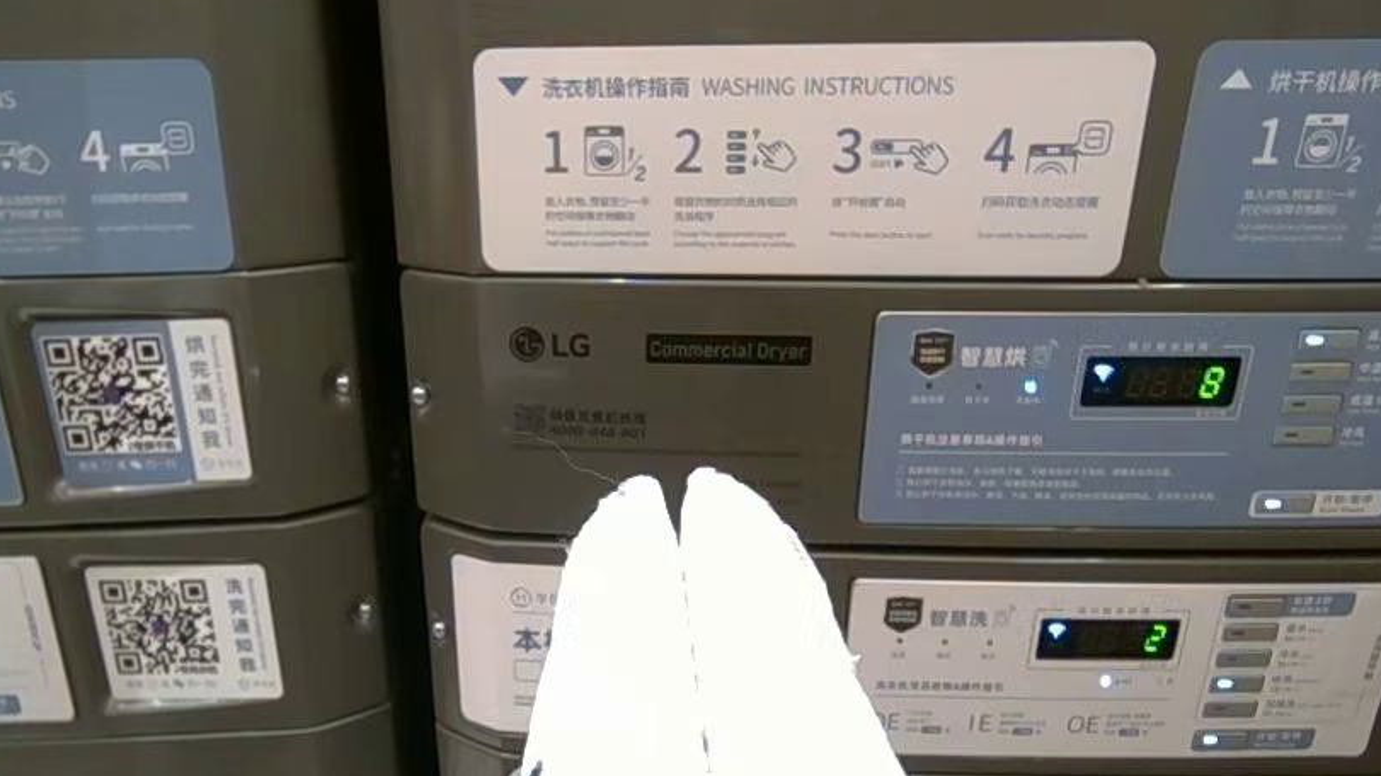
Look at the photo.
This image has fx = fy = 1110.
Not the length, the width: how wide is the square QR code sticker seen at (183, 615)? Answer in centimetres. Leave out the unit.
Answer:
9.7
distance from camera to the square QR code sticker seen at (183, 615)? Answer in centimetres. Leave out the unit.
Answer:
61.8
